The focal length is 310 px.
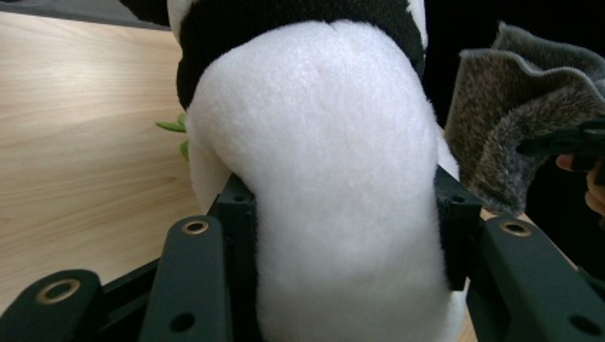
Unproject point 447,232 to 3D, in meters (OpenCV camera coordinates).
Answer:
(0.035, 0.015, 0.076)

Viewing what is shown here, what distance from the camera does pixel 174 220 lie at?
20.6 centimetres

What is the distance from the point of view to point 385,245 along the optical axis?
7.5 cm

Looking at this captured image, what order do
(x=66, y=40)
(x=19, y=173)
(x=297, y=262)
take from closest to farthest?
1. (x=297, y=262)
2. (x=19, y=173)
3. (x=66, y=40)

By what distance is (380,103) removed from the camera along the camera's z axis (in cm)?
7.7

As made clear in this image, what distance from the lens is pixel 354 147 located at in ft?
0.249

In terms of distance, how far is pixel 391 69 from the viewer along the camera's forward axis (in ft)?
0.266

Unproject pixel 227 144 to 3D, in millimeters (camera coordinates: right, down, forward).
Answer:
(-19, -7, 80)

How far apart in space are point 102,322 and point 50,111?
214 millimetres

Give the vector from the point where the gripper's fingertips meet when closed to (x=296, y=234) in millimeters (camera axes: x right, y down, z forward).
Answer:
(-11, 8, -38)

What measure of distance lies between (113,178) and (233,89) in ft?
0.543

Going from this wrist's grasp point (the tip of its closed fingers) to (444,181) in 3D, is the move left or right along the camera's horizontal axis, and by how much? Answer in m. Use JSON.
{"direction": "right", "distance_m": 0.029}

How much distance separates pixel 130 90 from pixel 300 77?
0.234 metres

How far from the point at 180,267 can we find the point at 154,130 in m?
0.213

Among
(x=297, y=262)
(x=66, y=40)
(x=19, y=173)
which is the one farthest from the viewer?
(x=66, y=40)

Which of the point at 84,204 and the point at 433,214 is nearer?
the point at 433,214

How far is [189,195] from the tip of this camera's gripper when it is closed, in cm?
14.3

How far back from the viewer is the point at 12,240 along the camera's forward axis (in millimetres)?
156

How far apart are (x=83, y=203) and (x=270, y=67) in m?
0.168

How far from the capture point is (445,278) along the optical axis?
7.8cm

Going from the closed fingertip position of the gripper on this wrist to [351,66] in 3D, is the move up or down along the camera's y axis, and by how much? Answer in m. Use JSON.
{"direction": "up", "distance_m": 0.034}

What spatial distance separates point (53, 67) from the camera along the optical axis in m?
0.234

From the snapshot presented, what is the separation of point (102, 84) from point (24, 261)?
0.491 ft

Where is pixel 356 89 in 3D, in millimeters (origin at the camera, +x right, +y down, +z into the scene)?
(13, -21, 78)

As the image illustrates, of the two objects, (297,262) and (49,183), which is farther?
(49,183)

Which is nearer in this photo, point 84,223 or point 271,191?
point 271,191

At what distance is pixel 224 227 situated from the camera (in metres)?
0.077
